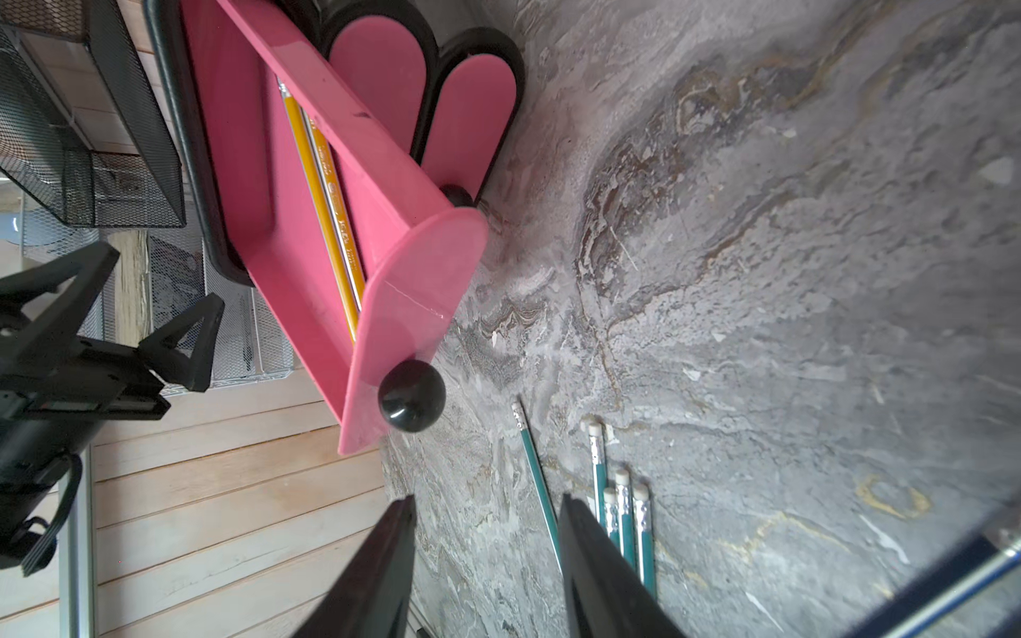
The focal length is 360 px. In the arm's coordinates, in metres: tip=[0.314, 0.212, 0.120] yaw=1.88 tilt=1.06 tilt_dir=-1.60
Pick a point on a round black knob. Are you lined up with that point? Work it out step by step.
Round black knob: pixel (411, 396)
Spot straight below the gripper: (715, 422)
Gap right in the picture ~ -0.067 m
Gap up in the picture ~ 0.009 m
Picture right, in the arm's axes = (cos(yaw), sin(yaw)) = (cos(1.88), sin(1.88)) = (-0.304, 0.953)
Picture up, in the arm's axes = (-sin(yaw), cos(yaw)) = (-0.953, -0.304)
Move = gap right * picture right + gap up * picture up = -0.067 * (-0.304, 0.953) + 0.009 * (-0.953, -0.304) = (0.012, -0.067) m
Target = tip + move = (0.314, 0.212) + (0.012, -0.067) = (0.326, 0.145) m
Length of the move = sqrt(0.012**2 + (-0.067)**2) = 0.068 m
Lined up (within 0.02 m)? 0.068 >= 0.02, so no
